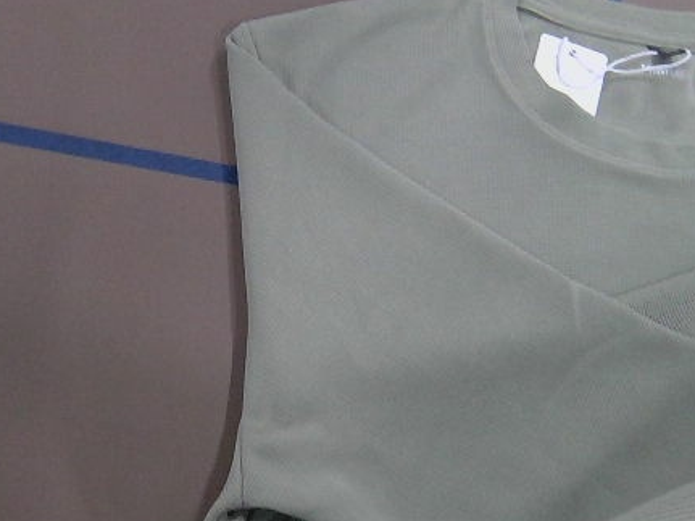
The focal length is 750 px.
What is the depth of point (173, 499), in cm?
34.5
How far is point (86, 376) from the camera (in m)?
0.350
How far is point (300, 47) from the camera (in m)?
0.398
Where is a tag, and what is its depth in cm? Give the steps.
Location: (566, 68)
Edges: (536, 58), (601, 86)
Apparent size = √((601 - 536)² + (86 - 58)²) = 71 px
Real size ≈ 4.0 cm
Depth = focal length × real size / apparent size = 750 × 4.0 / 71 = 42.3 cm
